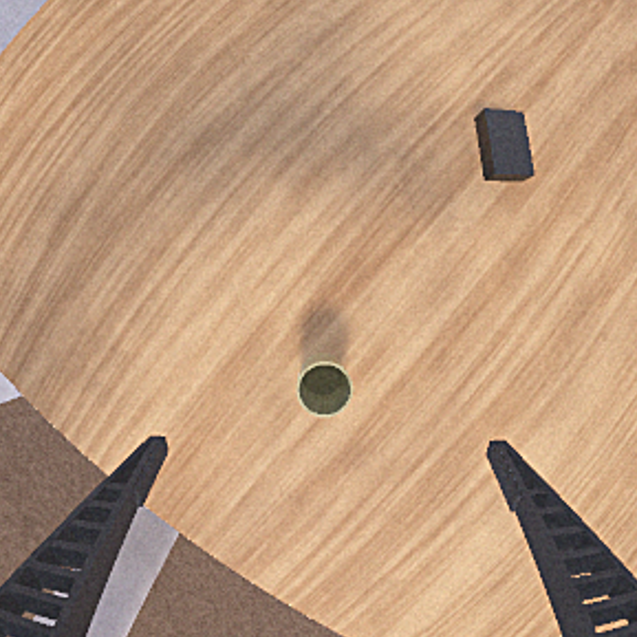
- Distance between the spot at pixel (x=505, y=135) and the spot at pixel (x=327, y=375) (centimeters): 19.8 centimetres
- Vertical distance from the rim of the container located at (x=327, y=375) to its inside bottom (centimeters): 4.4 centimetres
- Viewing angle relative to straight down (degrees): 3°
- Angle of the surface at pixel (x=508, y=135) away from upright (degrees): 90°
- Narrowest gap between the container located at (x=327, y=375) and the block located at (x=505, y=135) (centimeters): 15.6 centimetres
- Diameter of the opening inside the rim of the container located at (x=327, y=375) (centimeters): 2.7 centimetres
